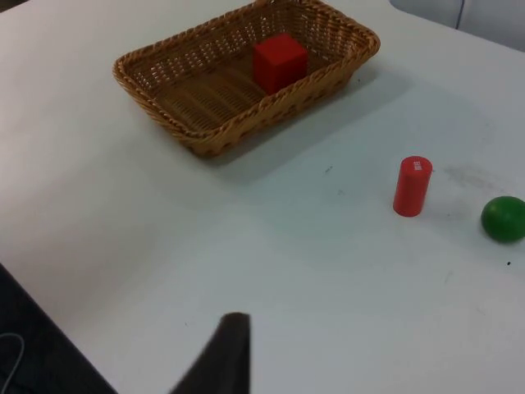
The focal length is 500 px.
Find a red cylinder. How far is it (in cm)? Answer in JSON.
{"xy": [416, 168], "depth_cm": 47.6}
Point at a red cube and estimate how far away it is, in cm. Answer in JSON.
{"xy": [280, 57], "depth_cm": 60.3}
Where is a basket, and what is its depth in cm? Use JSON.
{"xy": [190, 80], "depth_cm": 67.1}
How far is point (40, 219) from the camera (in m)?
0.534
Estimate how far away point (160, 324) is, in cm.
44.5
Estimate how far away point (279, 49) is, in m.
0.612
